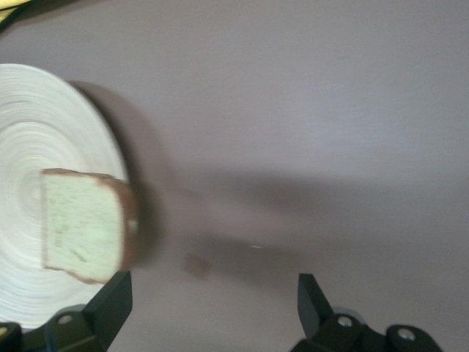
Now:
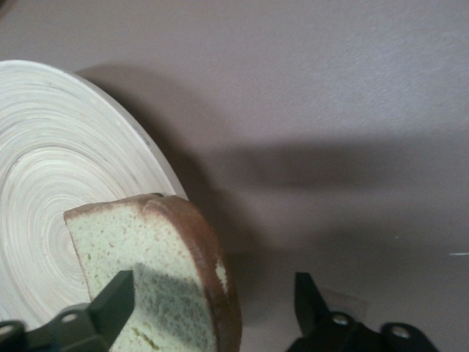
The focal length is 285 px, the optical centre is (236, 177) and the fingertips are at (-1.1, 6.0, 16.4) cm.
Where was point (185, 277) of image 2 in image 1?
[112, 222]
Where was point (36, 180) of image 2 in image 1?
[22, 141]
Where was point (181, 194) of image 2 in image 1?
[126, 180]
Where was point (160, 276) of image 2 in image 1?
[99, 220]
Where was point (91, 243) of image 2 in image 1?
[57, 193]
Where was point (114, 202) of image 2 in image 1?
[82, 173]
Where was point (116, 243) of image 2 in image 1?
[77, 196]
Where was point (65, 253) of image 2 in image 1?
[29, 196]
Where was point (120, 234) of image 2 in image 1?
[81, 192]
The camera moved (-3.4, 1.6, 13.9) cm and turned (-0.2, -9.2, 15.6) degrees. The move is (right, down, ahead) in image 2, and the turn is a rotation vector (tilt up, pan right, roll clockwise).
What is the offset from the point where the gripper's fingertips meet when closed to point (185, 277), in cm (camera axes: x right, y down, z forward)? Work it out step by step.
Match in image 1: (112, 222)
Lens distortion: small
Corrected for the turn = (112, 222) rotated by (0.2, 9.2, -15.6) degrees = (178, 243)
Disparity in y = 243 - 277 = -34 px
Pixels from centre = 243 - 177 = 66 px
Depth = (focal length × move down - pixels from centre × move ahead) / disparity = (285 × 1.6 - 66 × 13.9) / (-34) = (456 - 917.4) / (-34) = -461.4 / (-34) = 13.6 cm
Right of the camera = (x - centre x) × depth / focal length = (185 - 236) × 13.6 / 285 = -2.4 cm
Down from the camera = (y - centre y) × depth / focal length = (277 - 177) × 13.6 / 285 = 4.8 cm
From the fingertips = (right, down, depth) - fingertips = (-2.4, 4.8, 13.6) - (-1.1, 6.0, 16.4) = (-1.3, -1.2, -2.8) cm
Is that point where the fingertips would close? maybe
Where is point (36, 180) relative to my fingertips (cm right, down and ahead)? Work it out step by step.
Match in image 1: (22, 141)
Lens distortion: small
Corrected for the turn = (22, 141) rotated by (0.2, 9.2, -15.6) degrees = (84, 191)
Disparity in x = 84 - 36 = 48 px
Pixels from centre = 84 - 236 = -152 px
Depth = (focal length × move right - pixels from centre × move ahead) / disparity = (285 × (-3.4) - (-152) × 13.9) / 48 = (-969 - (-2112.8)) / 48 = 1143.8 / 48 = 23.8 cm
Right of the camera ≈ -17.0 cm
Down from the camera ≈ 0.2 cm
From the fingertips = (right, down, depth) - fingertips = (-17.0, 0.2, 23.8) - (-1.1, 6.0, 16.4) = (-15.9, -5.8, 7.4) cm
Is that point where the fingertips would close? no
